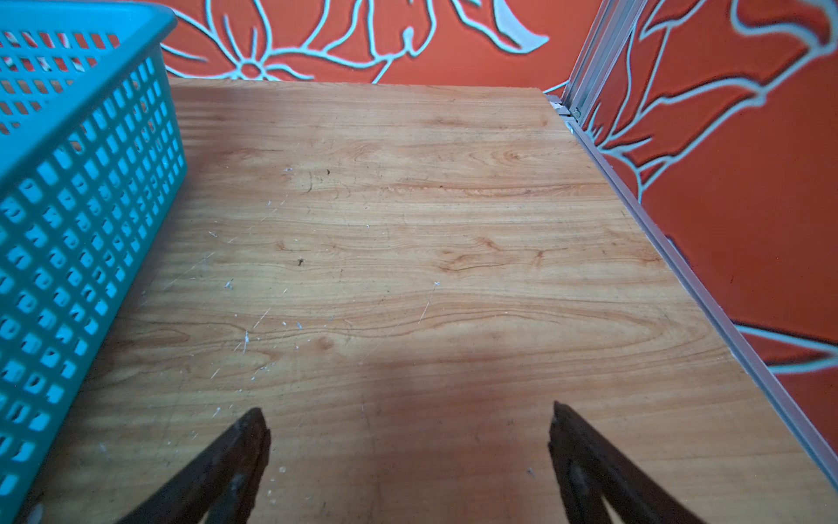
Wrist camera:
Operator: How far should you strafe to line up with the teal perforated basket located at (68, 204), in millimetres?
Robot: 161 mm left
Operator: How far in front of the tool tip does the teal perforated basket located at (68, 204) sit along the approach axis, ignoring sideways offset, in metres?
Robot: 0.075 m
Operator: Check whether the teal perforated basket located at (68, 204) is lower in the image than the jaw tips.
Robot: no
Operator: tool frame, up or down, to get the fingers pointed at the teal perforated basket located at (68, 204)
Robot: up
